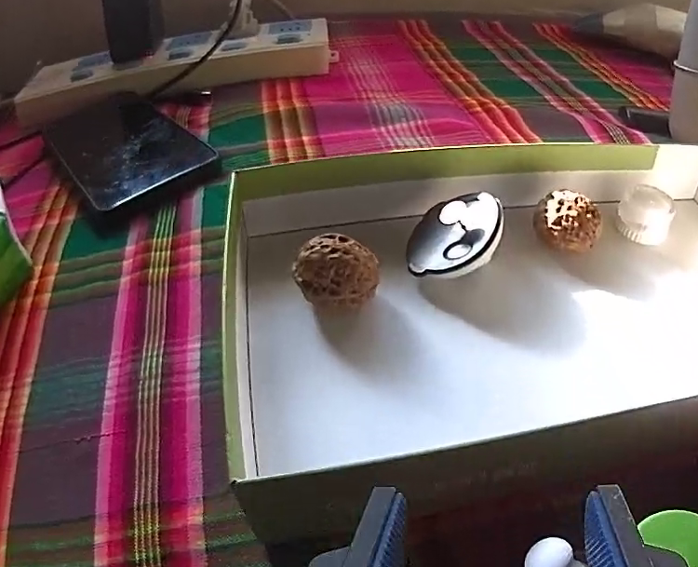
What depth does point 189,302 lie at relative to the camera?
0.231 metres

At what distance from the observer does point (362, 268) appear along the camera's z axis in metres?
0.202

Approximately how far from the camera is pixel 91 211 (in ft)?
0.933

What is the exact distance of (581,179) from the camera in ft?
0.845

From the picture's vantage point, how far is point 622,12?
47.3 cm

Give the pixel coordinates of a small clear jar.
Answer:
[646,212]

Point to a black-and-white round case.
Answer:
[455,235]

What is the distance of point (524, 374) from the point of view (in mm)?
191

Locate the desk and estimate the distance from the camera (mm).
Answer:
(104, 394), 199 mm

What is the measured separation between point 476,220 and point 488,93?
19.9cm

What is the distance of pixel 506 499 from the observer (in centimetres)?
15.7

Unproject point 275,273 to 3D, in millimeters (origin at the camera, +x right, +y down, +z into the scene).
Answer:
(-31, -5, 237)

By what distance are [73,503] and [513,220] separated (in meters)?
0.217

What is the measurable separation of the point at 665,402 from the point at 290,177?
171 mm

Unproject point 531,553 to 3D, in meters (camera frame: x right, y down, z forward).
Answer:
(0.042, 0.064, 0.120)

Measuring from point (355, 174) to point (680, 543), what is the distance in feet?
0.621

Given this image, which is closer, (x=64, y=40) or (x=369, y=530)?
(x=369, y=530)

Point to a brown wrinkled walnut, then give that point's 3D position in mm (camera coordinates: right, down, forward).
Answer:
(336, 281), at (-4, -1, 202)

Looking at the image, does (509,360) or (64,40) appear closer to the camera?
(509,360)

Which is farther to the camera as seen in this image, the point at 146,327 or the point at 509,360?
the point at 146,327

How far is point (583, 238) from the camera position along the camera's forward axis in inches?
8.89
